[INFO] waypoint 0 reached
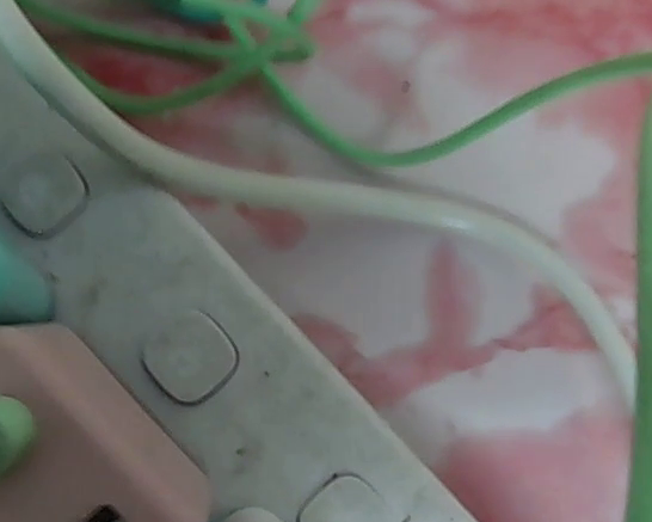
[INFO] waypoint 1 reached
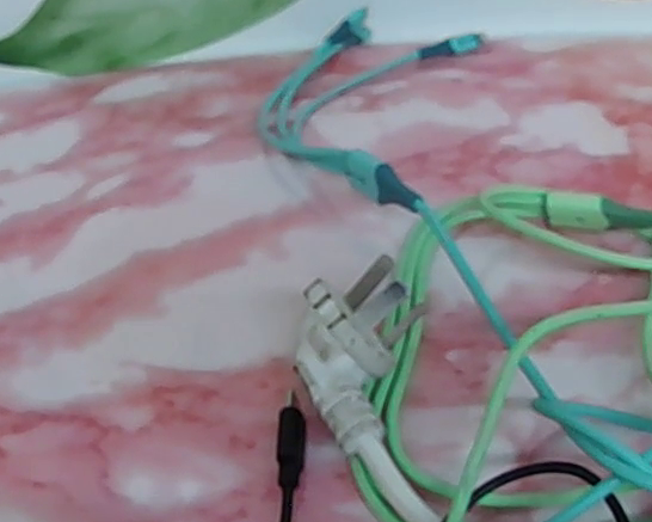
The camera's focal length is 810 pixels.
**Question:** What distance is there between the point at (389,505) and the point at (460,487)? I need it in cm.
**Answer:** 2.3 cm.

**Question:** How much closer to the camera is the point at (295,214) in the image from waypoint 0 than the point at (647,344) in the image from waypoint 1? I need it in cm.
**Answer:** 4.3 cm.

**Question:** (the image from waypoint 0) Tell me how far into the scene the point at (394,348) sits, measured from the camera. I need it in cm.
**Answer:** 18.2 cm.

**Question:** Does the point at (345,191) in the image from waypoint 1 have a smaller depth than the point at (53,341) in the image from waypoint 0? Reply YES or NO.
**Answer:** NO.

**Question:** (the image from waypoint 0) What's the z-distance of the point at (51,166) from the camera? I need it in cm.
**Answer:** 14.5 cm.

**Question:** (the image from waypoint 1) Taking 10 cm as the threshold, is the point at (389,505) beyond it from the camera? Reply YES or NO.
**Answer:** YES.

